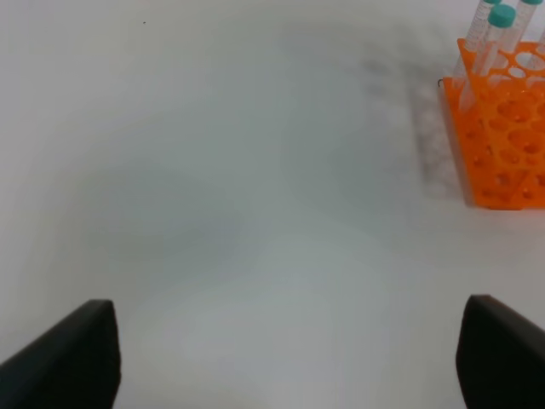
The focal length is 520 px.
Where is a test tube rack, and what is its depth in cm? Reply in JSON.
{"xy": [498, 135], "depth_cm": 46.4}
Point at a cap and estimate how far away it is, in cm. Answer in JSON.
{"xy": [502, 14], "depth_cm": 47.2}
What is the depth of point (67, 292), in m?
0.412
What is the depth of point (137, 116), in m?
0.538
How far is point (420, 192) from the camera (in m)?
0.495
